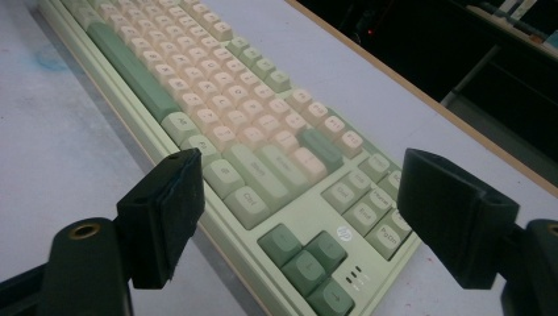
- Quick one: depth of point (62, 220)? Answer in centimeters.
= 14.8
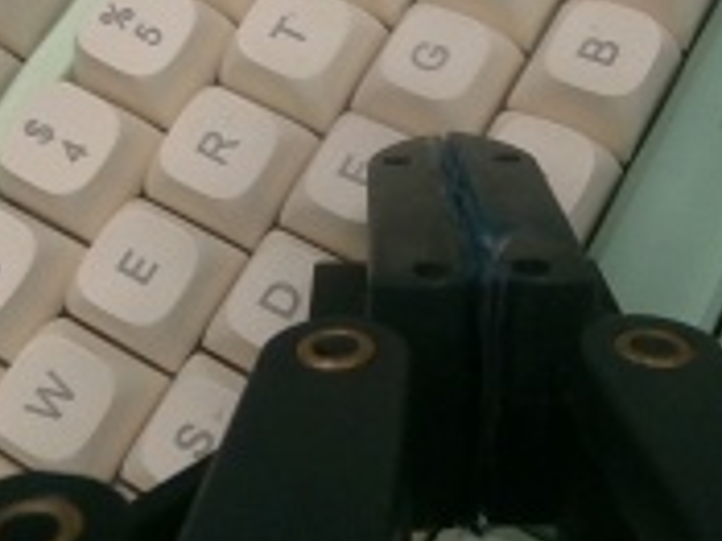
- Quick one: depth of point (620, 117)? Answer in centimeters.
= 11.1
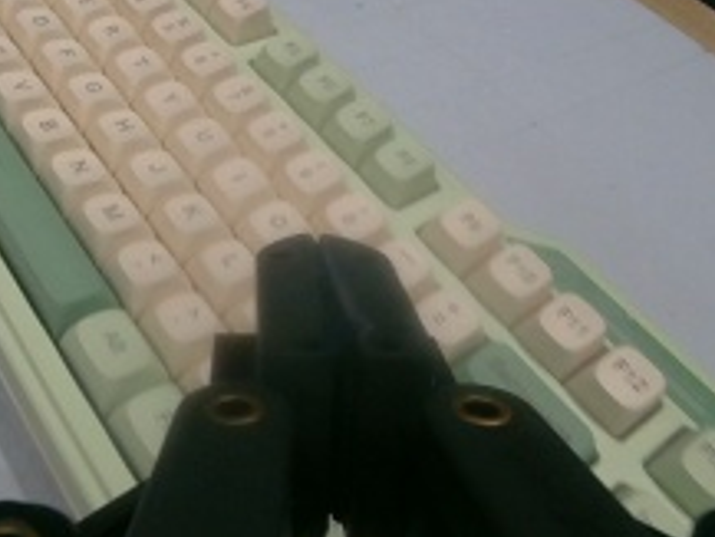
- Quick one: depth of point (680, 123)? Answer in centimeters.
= 35.0
